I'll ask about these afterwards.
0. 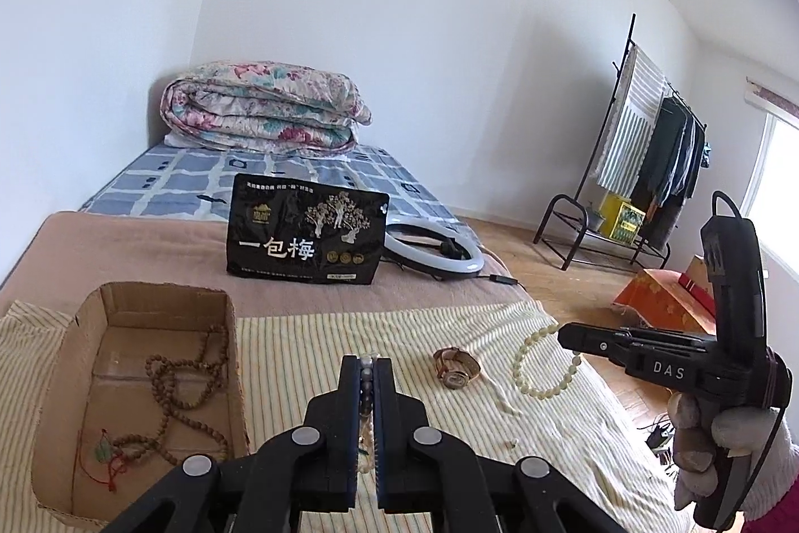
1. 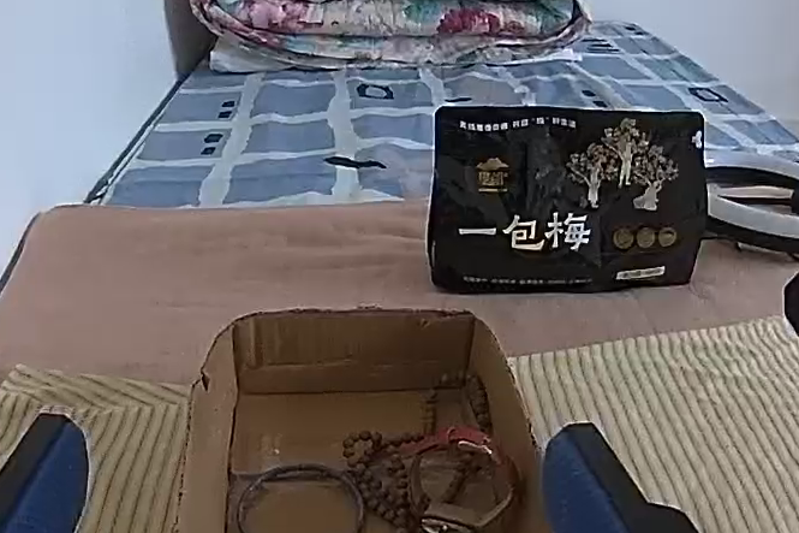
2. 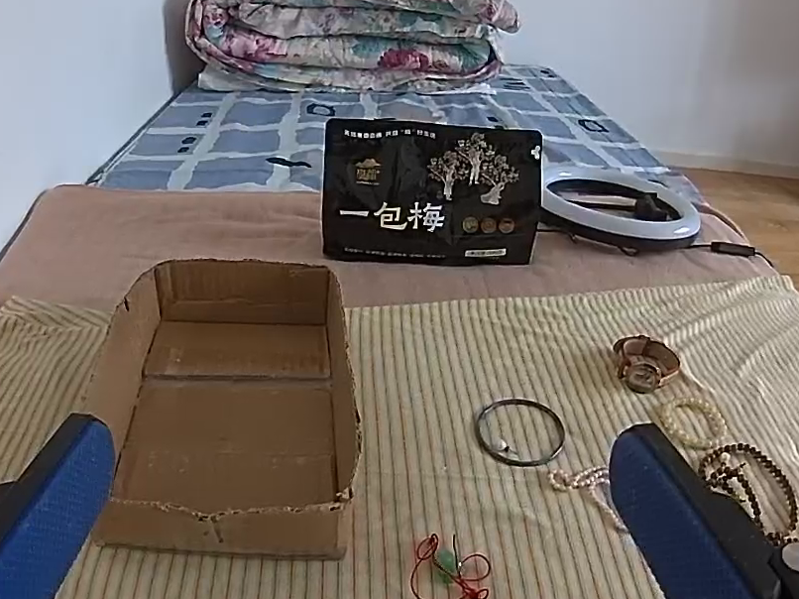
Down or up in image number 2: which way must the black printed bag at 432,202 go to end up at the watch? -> down
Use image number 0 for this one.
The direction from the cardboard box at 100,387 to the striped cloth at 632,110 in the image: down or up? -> up
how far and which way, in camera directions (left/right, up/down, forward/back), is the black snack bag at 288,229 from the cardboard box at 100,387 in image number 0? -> right by 6.3 in, up by 7.2 in, forward by 9.0 in
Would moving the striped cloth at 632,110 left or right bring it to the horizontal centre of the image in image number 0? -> left
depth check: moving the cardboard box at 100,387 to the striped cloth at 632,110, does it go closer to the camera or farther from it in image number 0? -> farther
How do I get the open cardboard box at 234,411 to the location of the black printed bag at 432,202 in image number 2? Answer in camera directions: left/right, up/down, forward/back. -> right by 6.9 in, up by 6.9 in, forward by 7.9 in
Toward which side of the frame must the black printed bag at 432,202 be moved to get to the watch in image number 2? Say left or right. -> right
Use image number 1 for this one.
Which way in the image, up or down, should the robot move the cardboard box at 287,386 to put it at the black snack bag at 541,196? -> up
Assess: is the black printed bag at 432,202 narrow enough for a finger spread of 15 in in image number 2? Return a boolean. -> true
